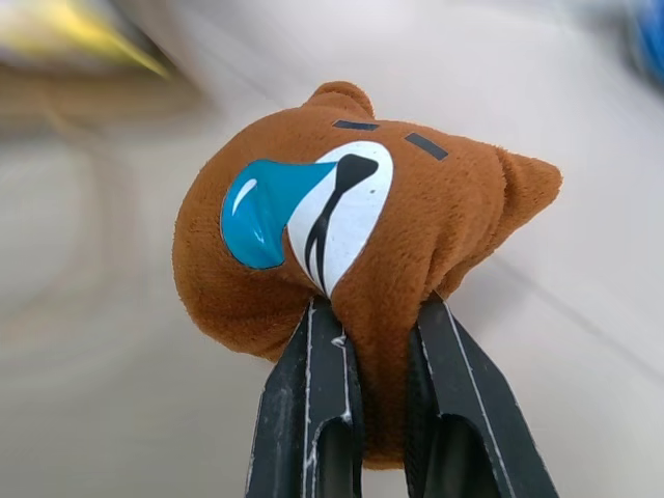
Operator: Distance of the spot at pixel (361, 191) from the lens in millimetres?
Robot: Roughly 75 mm
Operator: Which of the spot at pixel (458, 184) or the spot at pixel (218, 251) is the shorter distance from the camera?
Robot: The spot at pixel (458, 184)
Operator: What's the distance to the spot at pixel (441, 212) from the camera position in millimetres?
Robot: Roughly 71 mm
